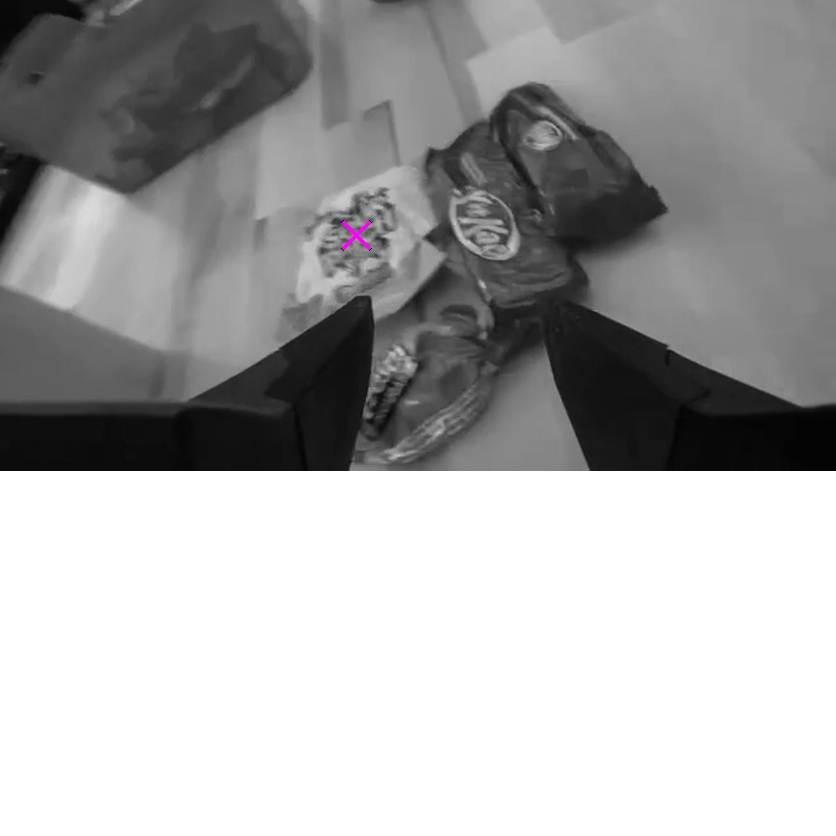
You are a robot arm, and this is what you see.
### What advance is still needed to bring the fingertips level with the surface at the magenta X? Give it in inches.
2.6

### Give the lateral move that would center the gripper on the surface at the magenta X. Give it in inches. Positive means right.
-1.5

